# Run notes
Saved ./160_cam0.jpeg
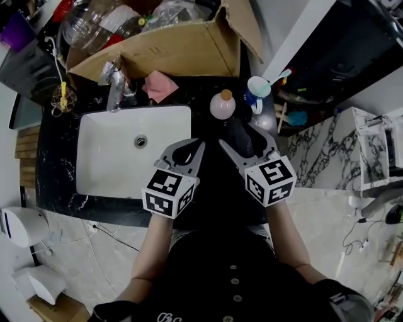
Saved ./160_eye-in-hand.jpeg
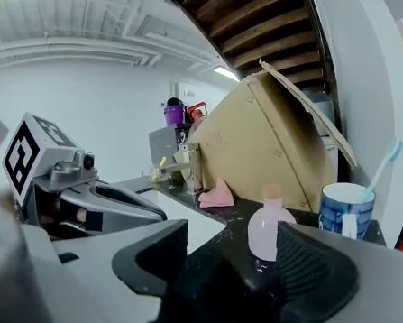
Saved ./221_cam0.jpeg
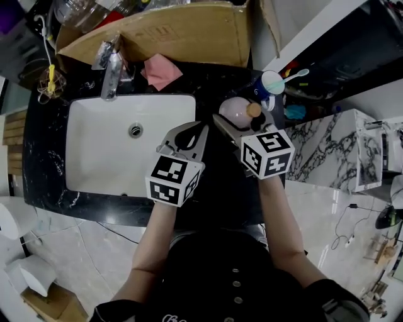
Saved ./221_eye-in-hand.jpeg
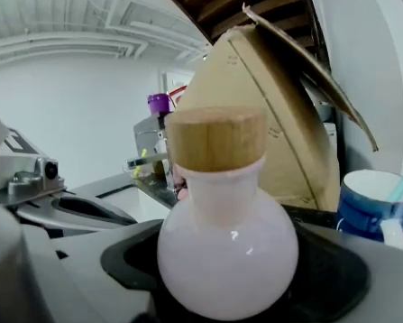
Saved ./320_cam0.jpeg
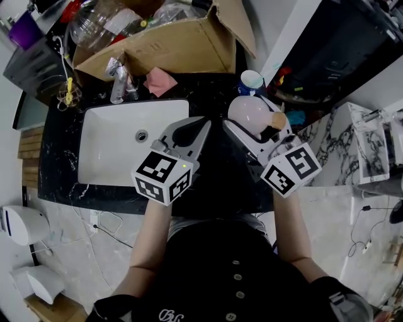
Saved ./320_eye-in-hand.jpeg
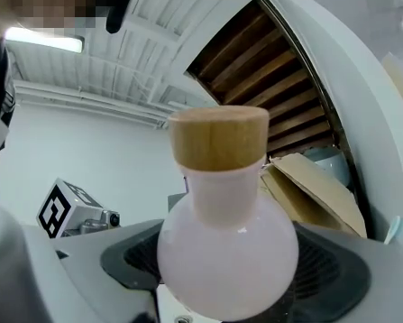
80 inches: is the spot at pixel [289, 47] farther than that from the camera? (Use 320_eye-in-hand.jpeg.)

no

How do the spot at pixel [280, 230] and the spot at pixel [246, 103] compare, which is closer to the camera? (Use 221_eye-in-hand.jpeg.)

the spot at pixel [280, 230]

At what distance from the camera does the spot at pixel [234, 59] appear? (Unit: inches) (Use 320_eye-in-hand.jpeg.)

58.1 inches

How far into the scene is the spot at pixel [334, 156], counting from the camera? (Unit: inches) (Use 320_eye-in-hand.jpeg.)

33.1 inches

